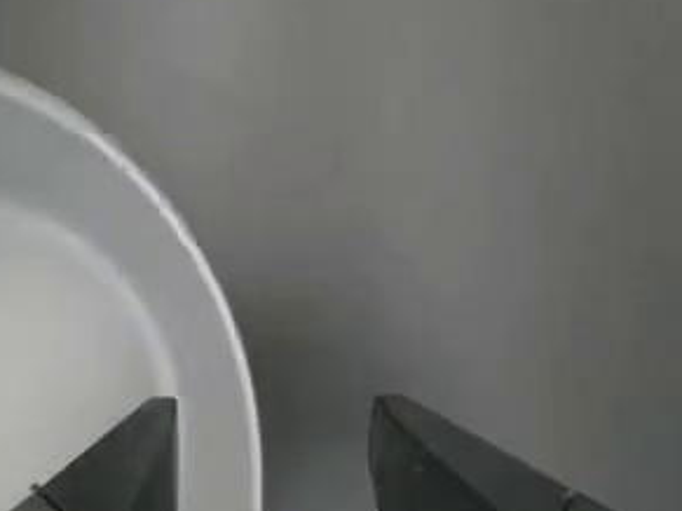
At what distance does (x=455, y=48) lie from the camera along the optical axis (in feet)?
0.758

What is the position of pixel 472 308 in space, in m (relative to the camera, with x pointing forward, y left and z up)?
(0.225, -0.036, -0.015)

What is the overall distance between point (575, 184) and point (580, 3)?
5.2 cm

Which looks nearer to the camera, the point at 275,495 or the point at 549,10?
the point at 275,495

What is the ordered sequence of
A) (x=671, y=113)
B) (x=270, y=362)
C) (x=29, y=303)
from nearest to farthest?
(x=29, y=303)
(x=270, y=362)
(x=671, y=113)

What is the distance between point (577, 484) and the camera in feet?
0.736

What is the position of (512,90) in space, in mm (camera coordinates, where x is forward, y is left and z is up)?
(232, -47, 47)

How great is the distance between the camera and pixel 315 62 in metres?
0.225

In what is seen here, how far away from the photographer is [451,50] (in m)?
0.231

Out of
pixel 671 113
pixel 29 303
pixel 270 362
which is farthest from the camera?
pixel 671 113

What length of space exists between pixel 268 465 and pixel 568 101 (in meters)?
0.134

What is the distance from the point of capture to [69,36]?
216mm

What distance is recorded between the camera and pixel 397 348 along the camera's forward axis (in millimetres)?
221

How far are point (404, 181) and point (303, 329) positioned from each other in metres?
0.051

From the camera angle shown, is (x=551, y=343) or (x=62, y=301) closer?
(x=62, y=301)

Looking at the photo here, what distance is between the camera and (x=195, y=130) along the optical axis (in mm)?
219

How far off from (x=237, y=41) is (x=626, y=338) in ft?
0.456

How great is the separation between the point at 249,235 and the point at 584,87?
0.342 ft

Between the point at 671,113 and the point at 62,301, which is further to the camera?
the point at 671,113

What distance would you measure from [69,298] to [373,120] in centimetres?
10.0

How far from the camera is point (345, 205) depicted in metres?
0.223

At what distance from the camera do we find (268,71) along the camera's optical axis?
223 mm

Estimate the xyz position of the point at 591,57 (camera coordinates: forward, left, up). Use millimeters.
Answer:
(236, -69, 56)
